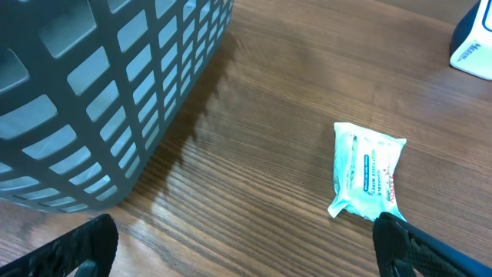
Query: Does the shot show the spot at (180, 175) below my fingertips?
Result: No
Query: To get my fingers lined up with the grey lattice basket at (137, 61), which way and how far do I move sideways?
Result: Left 0.067 metres
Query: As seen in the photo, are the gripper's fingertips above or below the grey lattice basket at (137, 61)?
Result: Below
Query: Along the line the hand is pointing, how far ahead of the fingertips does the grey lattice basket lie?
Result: 0.089 metres
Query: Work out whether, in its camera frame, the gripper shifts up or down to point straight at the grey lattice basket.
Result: Up
